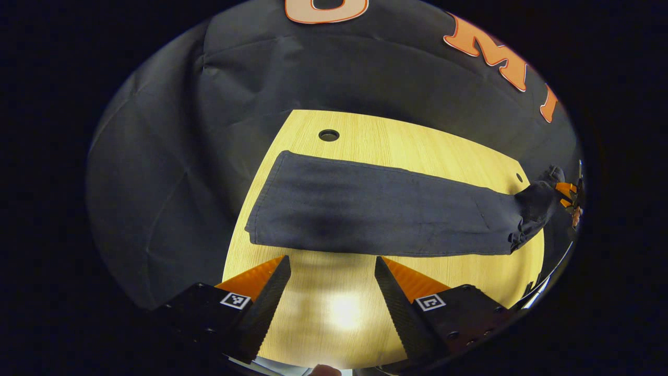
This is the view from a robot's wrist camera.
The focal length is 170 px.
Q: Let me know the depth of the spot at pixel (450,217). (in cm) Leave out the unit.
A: 26.7
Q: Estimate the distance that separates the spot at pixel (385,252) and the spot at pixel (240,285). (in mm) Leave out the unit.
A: 214
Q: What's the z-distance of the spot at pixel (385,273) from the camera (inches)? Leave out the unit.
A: 4.6
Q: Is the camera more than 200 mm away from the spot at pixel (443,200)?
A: yes
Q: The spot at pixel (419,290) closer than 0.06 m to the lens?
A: no
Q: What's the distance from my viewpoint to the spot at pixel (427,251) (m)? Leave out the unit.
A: 0.233
